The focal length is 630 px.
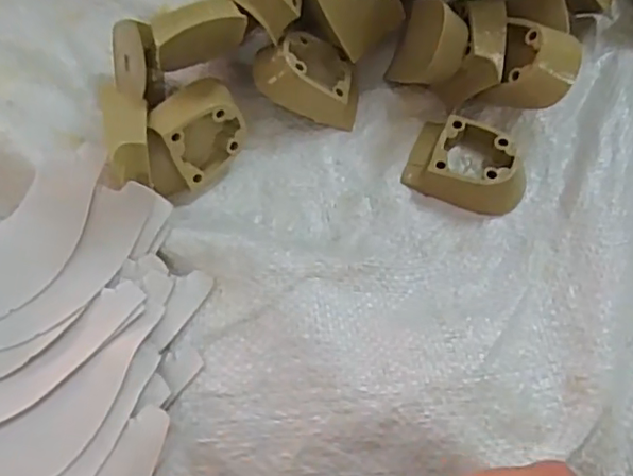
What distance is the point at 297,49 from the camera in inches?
12.40

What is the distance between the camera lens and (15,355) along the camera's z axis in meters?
0.255

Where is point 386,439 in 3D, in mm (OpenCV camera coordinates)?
(27, 78, 244)

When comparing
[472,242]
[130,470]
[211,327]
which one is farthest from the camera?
[472,242]

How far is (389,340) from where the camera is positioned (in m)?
0.260

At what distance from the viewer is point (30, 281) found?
0.883ft

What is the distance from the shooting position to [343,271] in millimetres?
277

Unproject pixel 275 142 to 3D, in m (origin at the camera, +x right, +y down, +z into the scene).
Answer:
(-0.021, -0.049, 0.321)

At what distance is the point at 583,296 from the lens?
274mm

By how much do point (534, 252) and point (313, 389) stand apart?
0.398 feet

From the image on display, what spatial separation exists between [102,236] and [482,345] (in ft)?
0.548

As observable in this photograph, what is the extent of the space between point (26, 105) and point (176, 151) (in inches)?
3.66

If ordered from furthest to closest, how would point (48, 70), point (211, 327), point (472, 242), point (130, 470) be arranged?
point (48, 70), point (472, 242), point (211, 327), point (130, 470)

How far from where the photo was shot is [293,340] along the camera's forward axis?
0.854 ft

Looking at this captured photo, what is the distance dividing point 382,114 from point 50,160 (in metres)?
0.165

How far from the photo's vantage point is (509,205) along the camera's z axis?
302 millimetres

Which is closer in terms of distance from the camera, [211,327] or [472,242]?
[211,327]

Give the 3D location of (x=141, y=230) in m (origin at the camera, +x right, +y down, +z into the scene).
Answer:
(-0.076, -0.003, 0.274)

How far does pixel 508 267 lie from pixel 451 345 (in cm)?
5.3

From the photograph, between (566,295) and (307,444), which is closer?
(307,444)

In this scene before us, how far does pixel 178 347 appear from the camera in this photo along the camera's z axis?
0.857ft

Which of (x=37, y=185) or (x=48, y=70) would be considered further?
(x=48, y=70)

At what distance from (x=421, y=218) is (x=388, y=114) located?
6.4 centimetres
